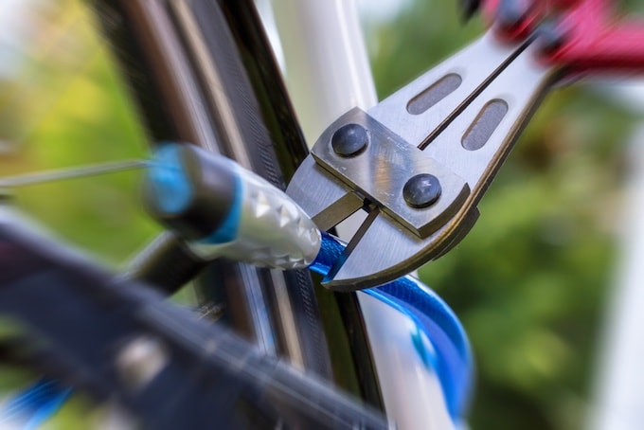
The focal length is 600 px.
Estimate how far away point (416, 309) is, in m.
0.26
